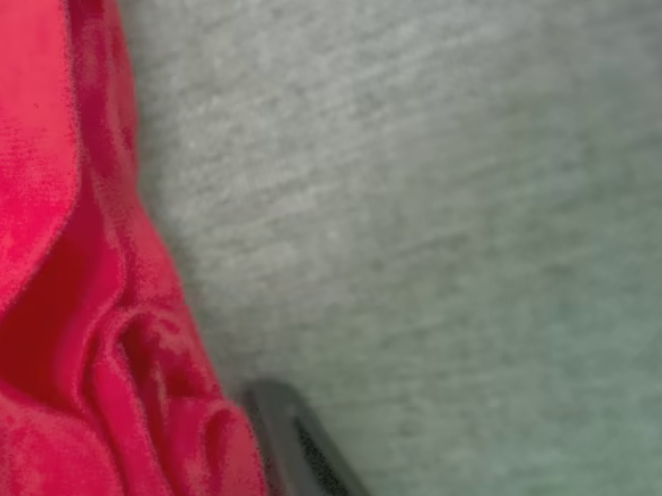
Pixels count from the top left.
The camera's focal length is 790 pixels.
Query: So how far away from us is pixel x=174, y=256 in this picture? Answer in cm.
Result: roughly 9.3 centimeters
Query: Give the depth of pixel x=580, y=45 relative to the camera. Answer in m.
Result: roughly 0.092 meters
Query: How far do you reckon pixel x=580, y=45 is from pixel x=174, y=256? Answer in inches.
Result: roughly 1.8 inches
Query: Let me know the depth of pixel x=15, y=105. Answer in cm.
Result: roughly 8.5 centimeters
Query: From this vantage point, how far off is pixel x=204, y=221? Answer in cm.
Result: roughly 9.3 centimeters
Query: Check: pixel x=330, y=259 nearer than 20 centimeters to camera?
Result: yes
